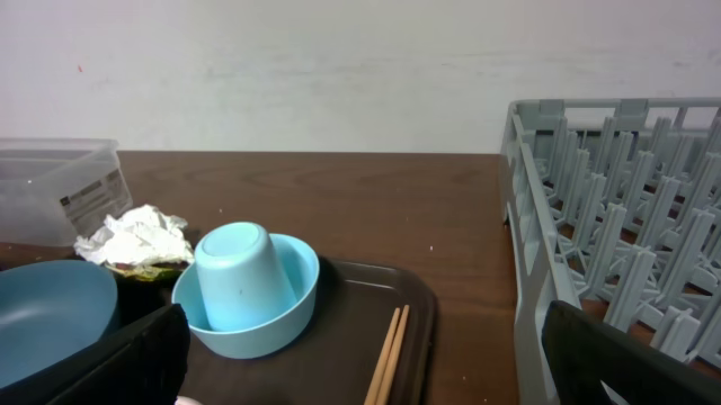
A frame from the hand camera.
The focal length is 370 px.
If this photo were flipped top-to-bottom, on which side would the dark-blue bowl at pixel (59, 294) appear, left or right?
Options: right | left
left

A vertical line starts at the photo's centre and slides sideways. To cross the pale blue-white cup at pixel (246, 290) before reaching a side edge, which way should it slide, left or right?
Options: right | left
left

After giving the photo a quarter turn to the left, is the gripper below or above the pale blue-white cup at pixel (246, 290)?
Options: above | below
above

